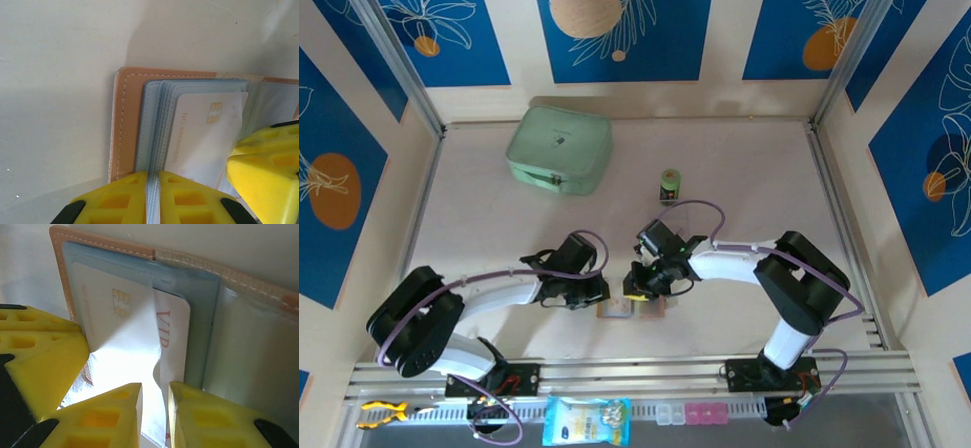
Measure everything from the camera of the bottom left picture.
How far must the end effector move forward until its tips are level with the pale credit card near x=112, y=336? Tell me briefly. Approximately 22 millimeters.
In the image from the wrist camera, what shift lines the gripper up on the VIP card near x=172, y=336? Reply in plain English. Needs 6 millimeters right and 25 millimeters up to point at the VIP card near x=172, y=336.
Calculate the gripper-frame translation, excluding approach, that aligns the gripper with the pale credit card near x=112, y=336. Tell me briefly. Roughly 20 millimeters left and 13 millimeters up.
